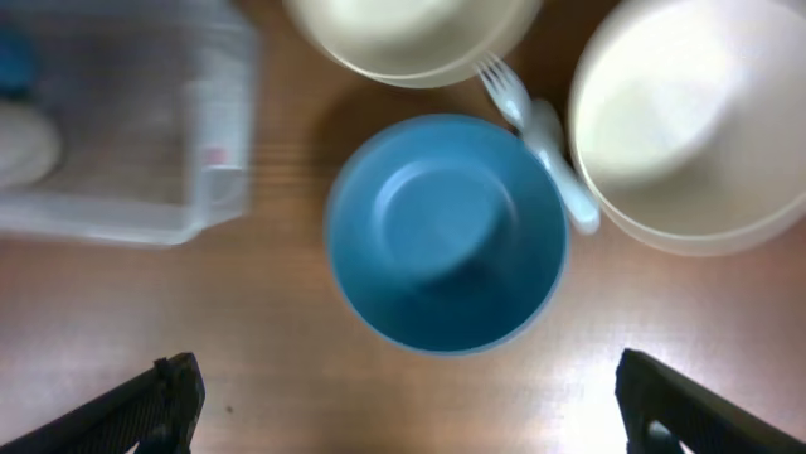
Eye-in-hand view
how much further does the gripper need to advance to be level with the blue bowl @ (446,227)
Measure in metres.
Around 0.250 metres
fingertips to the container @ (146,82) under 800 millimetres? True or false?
True
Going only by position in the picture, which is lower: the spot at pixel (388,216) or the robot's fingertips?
The robot's fingertips
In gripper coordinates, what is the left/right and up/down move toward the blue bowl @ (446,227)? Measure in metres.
0.039 metres right, 0.078 metres down
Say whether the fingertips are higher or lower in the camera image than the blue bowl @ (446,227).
Lower
